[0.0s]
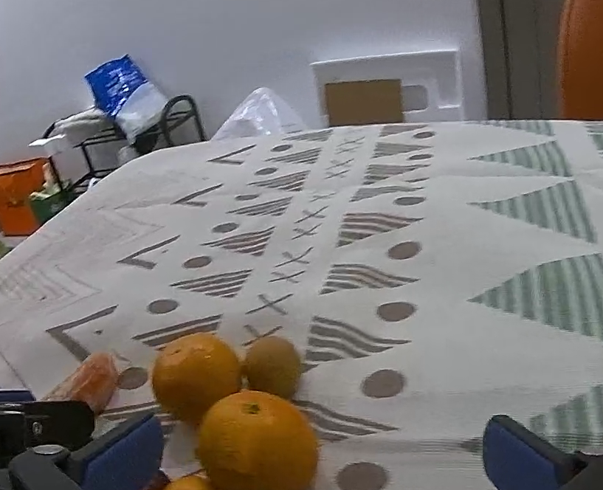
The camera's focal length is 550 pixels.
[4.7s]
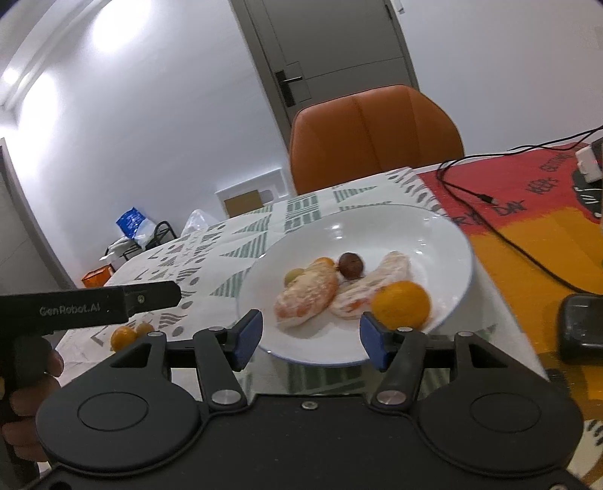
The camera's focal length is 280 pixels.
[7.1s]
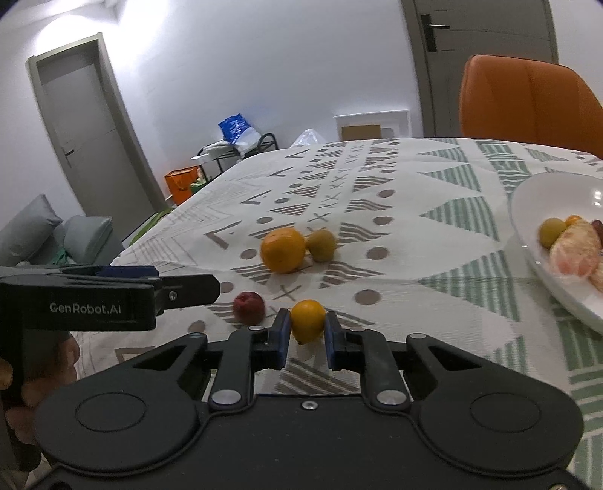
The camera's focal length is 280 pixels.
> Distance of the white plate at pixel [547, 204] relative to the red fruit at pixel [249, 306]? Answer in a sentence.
Measured in 3D, the distance from the red fruit at pixel [249, 306] to the white plate at pixel [547, 204] is 0.27 meters.
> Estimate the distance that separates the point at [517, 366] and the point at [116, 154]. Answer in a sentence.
Taking depth into account, the point at [517, 366] and the point at [116, 154] are 2.94 meters apart.
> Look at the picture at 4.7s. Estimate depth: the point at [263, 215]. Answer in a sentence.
The distance from the camera to the point at [263, 215] is 0.51 meters.
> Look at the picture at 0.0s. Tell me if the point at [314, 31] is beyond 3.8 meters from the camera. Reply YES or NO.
NO
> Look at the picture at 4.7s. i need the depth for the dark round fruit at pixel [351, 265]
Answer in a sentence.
The camera's distance to the dark round fruit at pixel [351, 265] comes out to 0.26 meters.
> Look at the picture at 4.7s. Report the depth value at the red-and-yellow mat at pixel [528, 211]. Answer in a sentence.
Relative to the camera, the red-and-yellow mat at pixel [528, 211] sits at a depth of 0.27 meters.
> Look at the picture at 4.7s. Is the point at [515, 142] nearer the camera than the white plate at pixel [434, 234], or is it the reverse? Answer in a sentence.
Comparing the point at [515, 142] with the white plate at pixel [434, 234], the nearer to the camera is the white plate at pixel [434, 234].
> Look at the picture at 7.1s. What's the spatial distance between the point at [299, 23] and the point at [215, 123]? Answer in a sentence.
The distance separating the point at [299, 23] and the point at [215, 123] is roughly 1.03 meters.
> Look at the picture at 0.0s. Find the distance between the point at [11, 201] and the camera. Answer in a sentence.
By my estimate, the point at [11, 201] is 2.31 meters from the camera.
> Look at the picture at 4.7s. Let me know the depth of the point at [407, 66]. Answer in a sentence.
The point at [407, 66] lies at roughly 1.35 meters from the camera.
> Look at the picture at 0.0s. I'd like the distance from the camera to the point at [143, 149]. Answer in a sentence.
The point at [143, 149] lies at roughly 1.97 meters from the camera.
